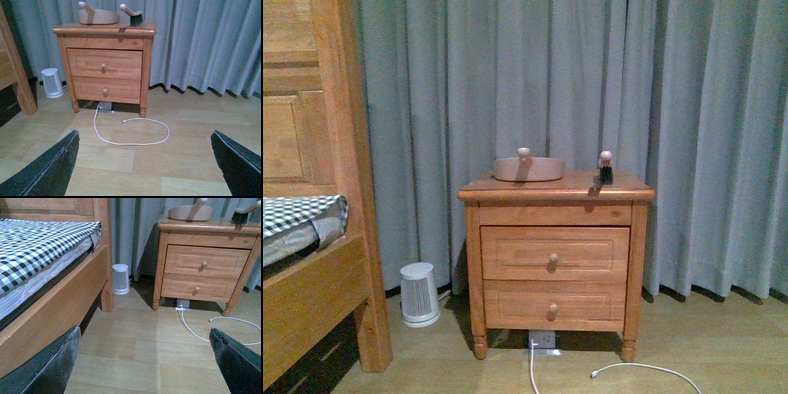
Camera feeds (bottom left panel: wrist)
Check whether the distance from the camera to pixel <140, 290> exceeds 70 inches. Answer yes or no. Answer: no
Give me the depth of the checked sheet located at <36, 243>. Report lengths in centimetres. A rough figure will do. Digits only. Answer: 37
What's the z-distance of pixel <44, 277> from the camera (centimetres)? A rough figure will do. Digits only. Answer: 34
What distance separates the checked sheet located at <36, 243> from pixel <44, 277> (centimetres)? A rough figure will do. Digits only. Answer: 9
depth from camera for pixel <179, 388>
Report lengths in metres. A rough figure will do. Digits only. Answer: 0.59
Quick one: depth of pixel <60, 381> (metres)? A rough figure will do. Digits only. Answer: 0.08
